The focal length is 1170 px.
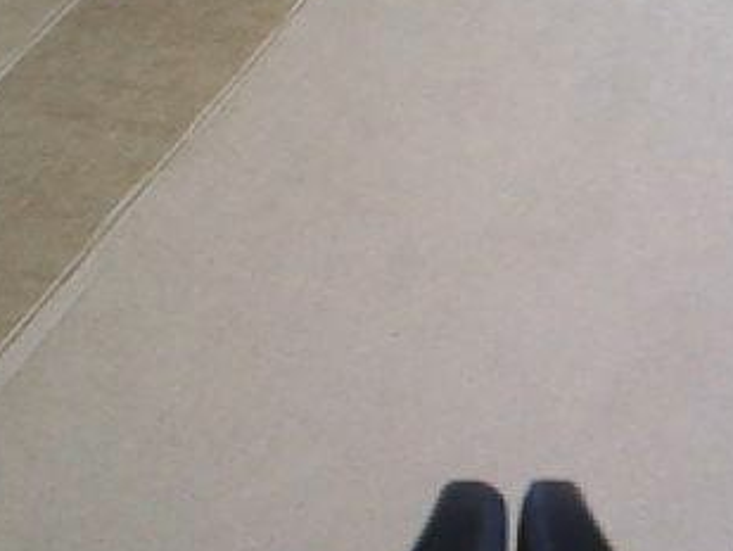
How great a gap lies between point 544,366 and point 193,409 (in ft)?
0.299

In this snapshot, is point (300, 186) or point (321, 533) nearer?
point (321, 533)

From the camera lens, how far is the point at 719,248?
31.2 centimetres

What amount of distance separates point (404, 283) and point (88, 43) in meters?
0.151

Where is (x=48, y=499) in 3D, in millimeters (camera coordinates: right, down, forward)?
(-77, 55, 300)

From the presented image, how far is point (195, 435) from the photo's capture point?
304mm

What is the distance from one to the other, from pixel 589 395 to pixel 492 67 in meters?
0.123

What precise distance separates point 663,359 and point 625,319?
0.016m

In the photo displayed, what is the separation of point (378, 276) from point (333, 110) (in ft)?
0.222

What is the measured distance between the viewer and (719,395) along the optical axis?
0.286 m

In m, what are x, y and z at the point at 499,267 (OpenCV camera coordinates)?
(0.036, -0.002, 0.320)

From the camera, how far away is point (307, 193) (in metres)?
0.348

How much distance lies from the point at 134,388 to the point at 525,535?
22.4cm

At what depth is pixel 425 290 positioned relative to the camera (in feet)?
1.049

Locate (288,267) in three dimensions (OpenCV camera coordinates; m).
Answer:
(-0.022, -0.002, 0.332)

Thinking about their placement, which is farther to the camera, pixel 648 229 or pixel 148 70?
pixel 148 70

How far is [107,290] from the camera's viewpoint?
13.27 inches

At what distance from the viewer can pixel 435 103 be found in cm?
36.1

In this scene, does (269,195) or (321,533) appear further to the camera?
(269,195)

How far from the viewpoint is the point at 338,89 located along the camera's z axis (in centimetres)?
37.2

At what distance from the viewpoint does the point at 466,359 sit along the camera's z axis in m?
0.304
